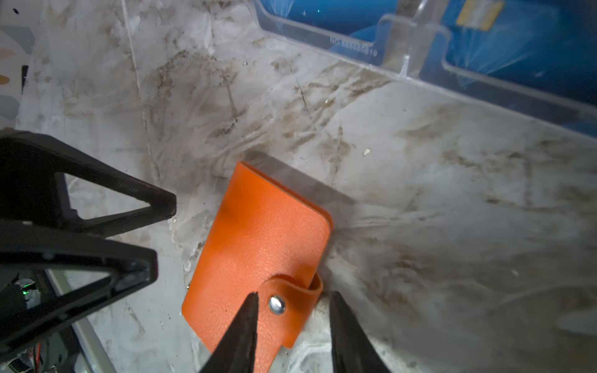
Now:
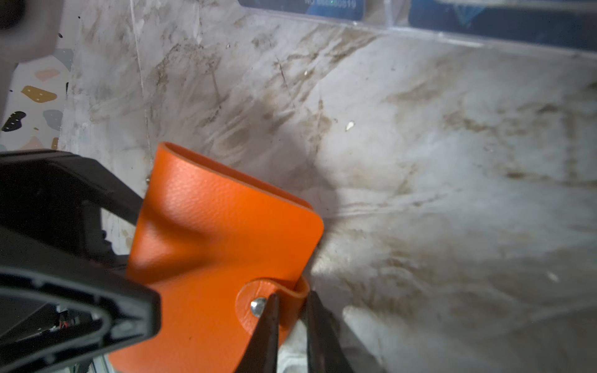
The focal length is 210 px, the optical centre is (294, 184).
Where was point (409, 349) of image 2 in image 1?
[414, 331]
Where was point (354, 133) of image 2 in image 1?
[370, 158]
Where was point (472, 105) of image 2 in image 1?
[464, 147]
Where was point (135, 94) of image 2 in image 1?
[129, 94]
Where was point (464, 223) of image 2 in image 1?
[457, 234]
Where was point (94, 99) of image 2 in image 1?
[70, 91]
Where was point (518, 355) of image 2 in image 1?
[491, 328]
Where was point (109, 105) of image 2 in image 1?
[92, 100]
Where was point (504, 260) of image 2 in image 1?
[483, 262]
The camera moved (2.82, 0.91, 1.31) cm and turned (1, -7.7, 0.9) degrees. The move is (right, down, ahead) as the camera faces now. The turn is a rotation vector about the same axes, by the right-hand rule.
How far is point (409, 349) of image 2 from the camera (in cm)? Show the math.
Match in image 1: (414, 331)
Lens distortion: small, but non-square pixels can throw off triangulation
Estimated depth ~ 7.6 cm
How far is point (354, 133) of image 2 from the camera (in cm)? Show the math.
Match in image 1: (370, 158)
Lens distortion: small
Without the rotation = (370, 158) rotated by (-1, 7.7, -0.9) degrees = (403, 159)
Parallax in x = 403 - 354 = 49 px
Pixels from centre = 403 - 294 = 109 px
Depth = (focal length * move right - pixels from centre * move ahead) / parallax = (210 * 2.82 - 109 * 1.31) / 49 = (592.2 - 142.79) / 49 = 449.41 / 49 = 9.2 cm
